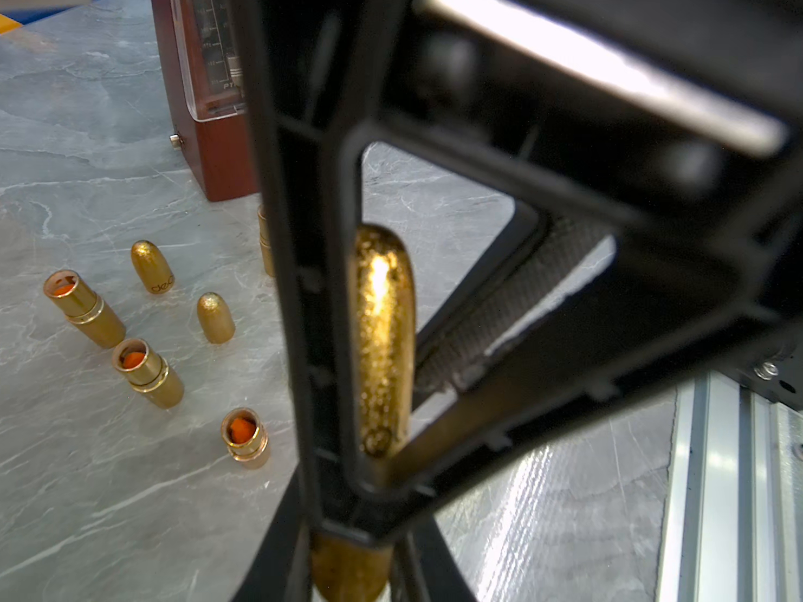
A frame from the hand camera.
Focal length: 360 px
[request] 9.7 cm forward along the gripper axis — would that still leave it short of the brown metronome located at <206, 137>?
[reply] yes
[request] hmm, the brown metronome located at <206, 137>... left of my hand or right? Tell me briefly.
[reply] Looks like left.
